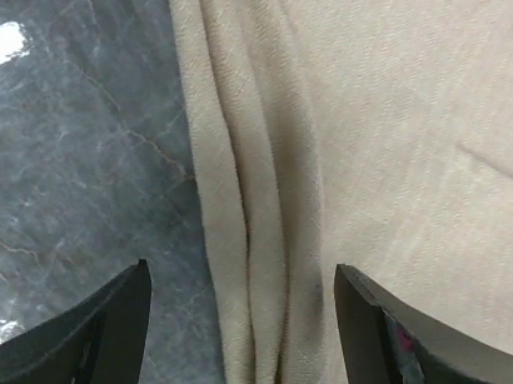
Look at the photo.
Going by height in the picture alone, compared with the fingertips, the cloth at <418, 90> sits higher.
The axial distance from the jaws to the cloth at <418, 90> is 76 millimetres.
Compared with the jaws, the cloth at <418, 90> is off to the right.
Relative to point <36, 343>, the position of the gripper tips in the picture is higher.
